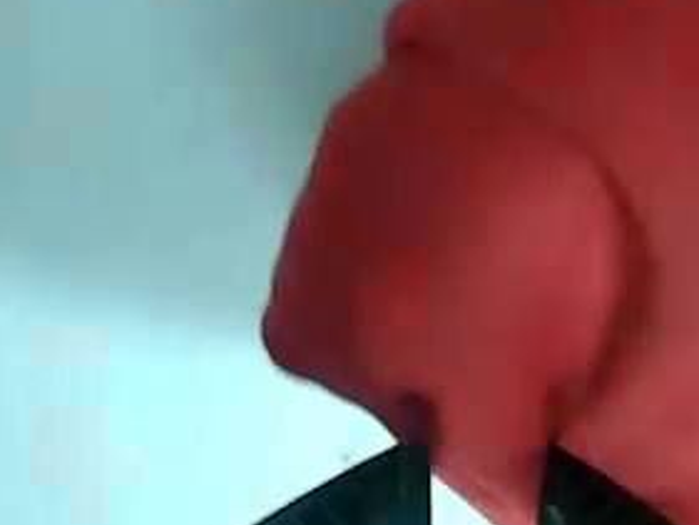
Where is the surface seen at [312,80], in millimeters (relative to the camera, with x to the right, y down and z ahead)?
(-4, -20, 127)

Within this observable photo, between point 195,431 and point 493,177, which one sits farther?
point 195,431

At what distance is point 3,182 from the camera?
0.464ft

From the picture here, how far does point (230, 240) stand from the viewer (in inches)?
5.47

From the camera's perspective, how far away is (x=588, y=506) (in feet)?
0.37

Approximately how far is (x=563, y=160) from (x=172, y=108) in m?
0.04

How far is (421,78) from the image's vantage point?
0.399ft

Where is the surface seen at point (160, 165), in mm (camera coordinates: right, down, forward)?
(-22, -11, 136)

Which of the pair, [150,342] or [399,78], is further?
[150,342]

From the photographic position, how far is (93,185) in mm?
139

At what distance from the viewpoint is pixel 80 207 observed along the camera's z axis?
0.14m

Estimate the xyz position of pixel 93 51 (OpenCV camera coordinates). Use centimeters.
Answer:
(-2.8, -2.3, 13.1)

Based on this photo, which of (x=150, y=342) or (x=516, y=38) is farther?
(x=150, y=342)

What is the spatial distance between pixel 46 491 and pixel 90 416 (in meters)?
0.02

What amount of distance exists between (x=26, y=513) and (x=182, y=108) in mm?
72

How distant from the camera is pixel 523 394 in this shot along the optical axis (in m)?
0.13

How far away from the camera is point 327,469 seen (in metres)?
0.15

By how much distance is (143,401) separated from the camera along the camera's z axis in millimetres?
154

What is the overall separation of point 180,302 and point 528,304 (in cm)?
4.5

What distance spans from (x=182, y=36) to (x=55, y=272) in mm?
37

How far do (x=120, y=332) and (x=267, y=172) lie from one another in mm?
32
